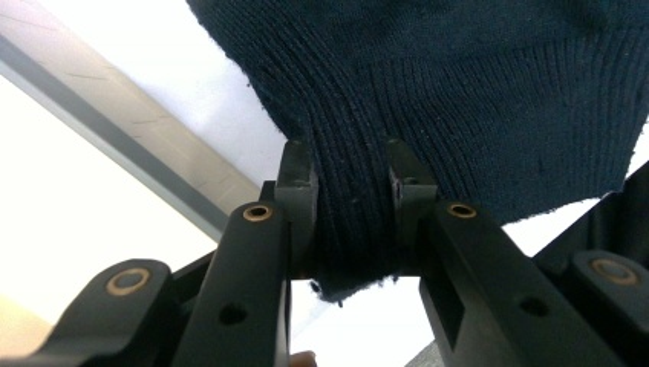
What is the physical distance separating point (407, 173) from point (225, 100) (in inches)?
5.41

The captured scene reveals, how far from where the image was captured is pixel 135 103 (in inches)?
6.53

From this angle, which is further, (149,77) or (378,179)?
(149,77)

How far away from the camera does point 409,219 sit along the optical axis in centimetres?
8.7

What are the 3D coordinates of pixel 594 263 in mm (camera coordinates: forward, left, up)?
(64, -53, -16)

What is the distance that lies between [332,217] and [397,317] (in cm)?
16.5

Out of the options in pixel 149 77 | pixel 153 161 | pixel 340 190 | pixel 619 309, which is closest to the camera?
pixel 619 309

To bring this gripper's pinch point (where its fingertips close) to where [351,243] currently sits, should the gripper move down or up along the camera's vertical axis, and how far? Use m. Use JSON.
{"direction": "down", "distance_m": 0.022}

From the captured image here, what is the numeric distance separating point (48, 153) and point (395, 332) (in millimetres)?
249

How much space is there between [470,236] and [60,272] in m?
0.257

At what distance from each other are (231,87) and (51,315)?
203 millimetres

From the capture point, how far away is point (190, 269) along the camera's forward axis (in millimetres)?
73

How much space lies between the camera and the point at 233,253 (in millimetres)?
66

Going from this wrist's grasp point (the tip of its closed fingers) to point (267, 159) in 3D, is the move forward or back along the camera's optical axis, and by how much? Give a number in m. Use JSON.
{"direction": "forward", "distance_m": 0.093}

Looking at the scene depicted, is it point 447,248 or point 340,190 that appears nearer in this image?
point 447,248

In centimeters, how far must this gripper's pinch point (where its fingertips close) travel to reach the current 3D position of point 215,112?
11.6

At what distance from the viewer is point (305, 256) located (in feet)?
0.289

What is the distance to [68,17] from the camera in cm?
18.2

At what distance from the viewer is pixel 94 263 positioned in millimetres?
215

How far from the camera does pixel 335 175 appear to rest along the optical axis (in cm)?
10.0

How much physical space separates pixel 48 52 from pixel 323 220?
136 millimetres

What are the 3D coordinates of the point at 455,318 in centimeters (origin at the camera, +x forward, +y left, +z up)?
(6.9, -2.7, -2.8)

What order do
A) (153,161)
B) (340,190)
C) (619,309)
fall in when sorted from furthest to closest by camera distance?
(153,161) > (340,190) > (619,309)

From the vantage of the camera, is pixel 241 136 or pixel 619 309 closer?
pixel 619 309

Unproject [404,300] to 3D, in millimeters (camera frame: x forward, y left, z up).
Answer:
(227, -55, -80)

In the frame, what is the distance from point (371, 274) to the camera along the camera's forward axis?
3.78 inches

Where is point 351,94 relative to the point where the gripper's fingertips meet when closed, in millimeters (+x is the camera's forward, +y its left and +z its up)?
(1, -4, 25)
